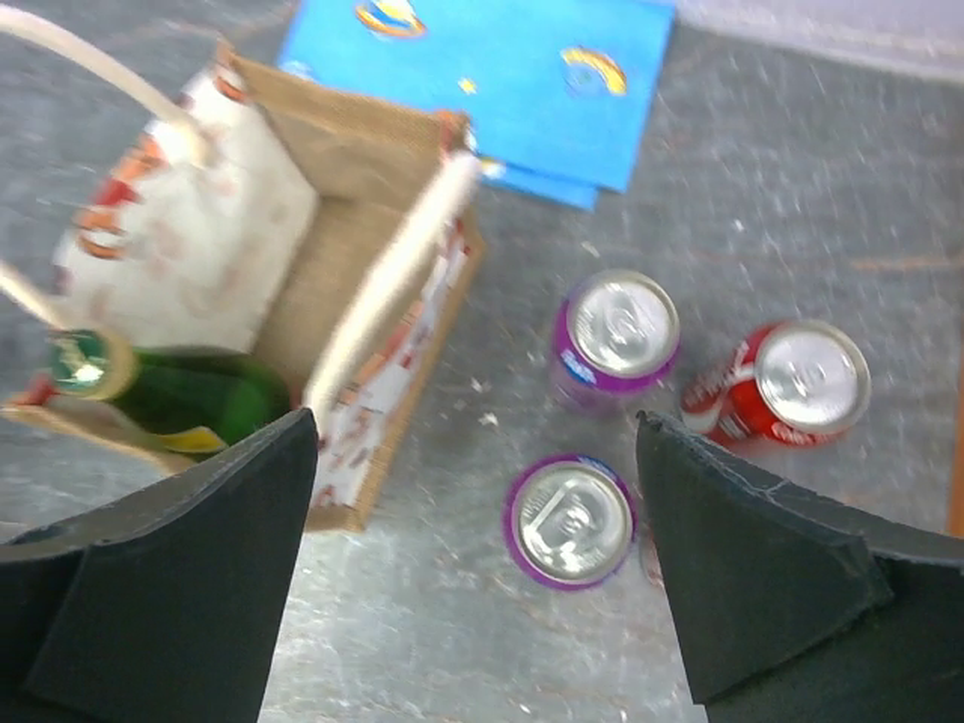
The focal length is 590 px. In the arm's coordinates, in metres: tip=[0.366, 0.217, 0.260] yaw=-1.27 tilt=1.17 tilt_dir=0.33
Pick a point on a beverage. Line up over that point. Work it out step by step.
Beverage: at (791, 387)
Spot straight below the gripper: (497, 494)
Gap right in the image: about 0.144 m
Gap up in the image: about 0.041 m
Image right, in the arm's axes = (cos(yaw), sin(yaw)) = (cos(-1.27), sin(-1.27)) = (0.296, -0.955)
Image up, in the arm's axes = (-sin(yaw), cos(yaw)) = (0.955, 0.296)
Move = gap right * image right + gap up * image up = 0.144 * (0.296, -0.955) + 0.041 * (0.955, 0.296) = (0.082, -0.125) m
New position = tip + move = (0.366, 0.217) + (0.082, -0.125) = (0.448, 0.092) m
Length of the move = sqrt(0.082^2 + (-0.125)^2) = 0.149 m
Lined up before the move (within 0.02 m)? 0.149 >= 0.02, so no
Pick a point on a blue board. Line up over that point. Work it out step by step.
Blue board: at (553, 76)
Spot straight below the gripper: (497, 494)
Gap right in the image: about 0.046 m
Gap up in the image: about 0.310 m
Image right, in the arm's axes = (cos(yaw), sin(yaw)) = (cos(-1.27), sin(-1.27)) = (0.296, -0.955)
Image up, in the arm's axes = (-sin(yaw), cos(yaw)) = (0.955, 0.296)
Move = gap right * image right + gap up * image up = 0.046 * (0.296, -0.955) + 0.310 * (0.955, 0.296) = (0.310, 0.048) m
New position = tip + move = (0.366, 0.217) + (0.310, 0.048) = (0.676, 0.265) m
Length of the move = sqrt(0.310^2 + 0.048^2) = 0.314 m
Lined up before the move (within 0.02 m)? 0.314 >= 0.02, so no
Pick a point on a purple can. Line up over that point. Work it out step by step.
Purple can: at (618, 323)
Spot straight below the gripper: (497, 494)
Gap right in the image: about 0.063 m
Gap up in the image: about 0.076 m
Image right, in the arm's axes = (cos(yaw), sin(yaw)) = (cos(-1.27), sin(-1.27)) = (0.296, -0.955)
Image up, in the arm's axes = (-sin(yaw), cos(yaw)) = (0.955, 0.296)
Move = gap right * image right + gap up * image up = 0.063 * (0.296, -0.955) + 0.076 * (0.955, 0.296) = (0.091, -0.038) m
New position = tip + move = (0.366, 0.217) + (0.091, -0.038) = (0.457, 0.179) m
Length of the move = sqrt(0.091^2 + (-0.038)^2) = 0.099 m
Lined up before the move (within 0.02 m)? 0.099 >= 0.02, so no
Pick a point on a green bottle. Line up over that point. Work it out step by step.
Green bottle: at (199, 399)
Spot straight below the gripper: (497, 494)
Gap right in the image: about -0.140 m
Gap up in the image: about 0.036 m
Image right, in the arm's axes = (cos(yaw), sin(yaw)) = (cos(-1.27), sin(-1.27)) = (0.296, -0.955)
Image up, in the arm's axes = (-sin(yaw), cos(yaw)) = (0.955, 0.296)
Move = gap right * image right + gap up * image up = -0.140 * (0.296, -0.955) + 0.036 * (0.955, 0.296) = (-0.007, 0.144) m
New position = tip + move = (0.366, 0.217) + (-0.007, 0.144) = (0.359, 0.361) m
Length of the move = sqrt((-0.007)^2 + 0.144^2) = 0.144 m
Lined up before the move (within 0.02 m)? 0.144 >= 0.02, so no
